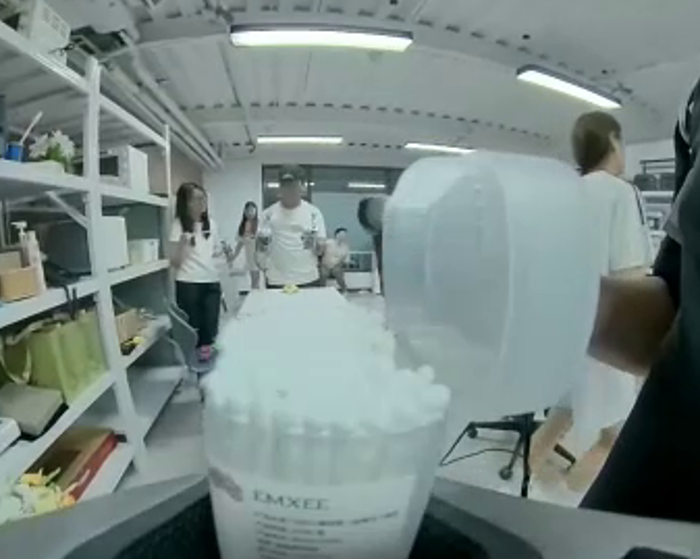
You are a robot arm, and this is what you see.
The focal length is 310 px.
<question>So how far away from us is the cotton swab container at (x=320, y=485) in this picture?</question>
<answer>About 0.05 m.</answer>
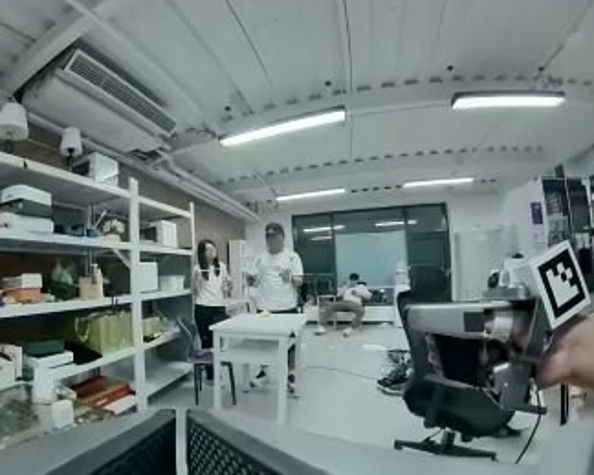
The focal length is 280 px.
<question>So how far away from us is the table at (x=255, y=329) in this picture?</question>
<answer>About 1.86 m.</answer>
